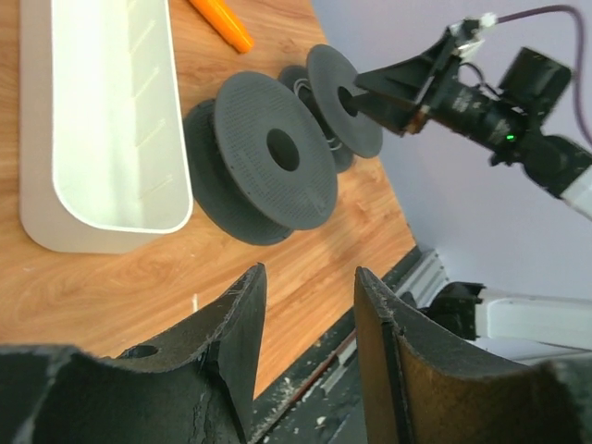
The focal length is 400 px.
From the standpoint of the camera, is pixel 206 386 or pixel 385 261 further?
pixel 385 261

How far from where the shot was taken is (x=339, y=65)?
2.176 feet

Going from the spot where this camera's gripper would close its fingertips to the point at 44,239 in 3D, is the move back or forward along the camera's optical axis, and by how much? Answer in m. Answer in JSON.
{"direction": "forward", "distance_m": 0.150}

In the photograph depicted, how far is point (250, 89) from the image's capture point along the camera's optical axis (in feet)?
1.497

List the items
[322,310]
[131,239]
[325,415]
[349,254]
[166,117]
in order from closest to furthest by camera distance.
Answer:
[131,239]
[166,117]
[325,415]
[322,310]
[349,254]

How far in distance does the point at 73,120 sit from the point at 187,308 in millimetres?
198

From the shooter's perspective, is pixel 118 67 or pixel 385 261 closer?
pixel 118 67

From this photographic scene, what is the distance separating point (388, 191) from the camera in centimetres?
80.5

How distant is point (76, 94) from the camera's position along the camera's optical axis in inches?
14.66

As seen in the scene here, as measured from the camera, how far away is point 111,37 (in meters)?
0.421

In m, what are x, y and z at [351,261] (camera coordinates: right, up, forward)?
(0.087, -0.061, 0.622)

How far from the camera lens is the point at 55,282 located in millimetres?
311

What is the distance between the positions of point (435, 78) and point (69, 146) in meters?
0.391

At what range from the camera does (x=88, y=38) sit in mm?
402

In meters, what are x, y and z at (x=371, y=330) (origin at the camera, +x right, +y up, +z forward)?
(0.019, -0.028, 0.101)

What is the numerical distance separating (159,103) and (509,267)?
74.8 centimetres

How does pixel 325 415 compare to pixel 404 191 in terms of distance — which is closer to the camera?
pixel 325 415

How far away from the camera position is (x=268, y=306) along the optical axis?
464mm

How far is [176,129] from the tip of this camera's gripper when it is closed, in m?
0.246

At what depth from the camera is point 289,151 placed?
49.3 centimetres

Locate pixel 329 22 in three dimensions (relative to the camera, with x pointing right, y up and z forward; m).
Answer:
(0.076, 0.445, 0.891)

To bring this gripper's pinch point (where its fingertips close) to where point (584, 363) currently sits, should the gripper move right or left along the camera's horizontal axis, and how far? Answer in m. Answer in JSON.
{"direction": "right", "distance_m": 0.021}

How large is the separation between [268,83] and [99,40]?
183 millimetres

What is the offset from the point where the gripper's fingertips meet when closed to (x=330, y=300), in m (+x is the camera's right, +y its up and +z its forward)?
(0.043, -0.090, 0.404)

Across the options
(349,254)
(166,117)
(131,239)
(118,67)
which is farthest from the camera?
(349,254)

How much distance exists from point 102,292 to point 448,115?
1.364 ft

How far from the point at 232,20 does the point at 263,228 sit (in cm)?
28.8
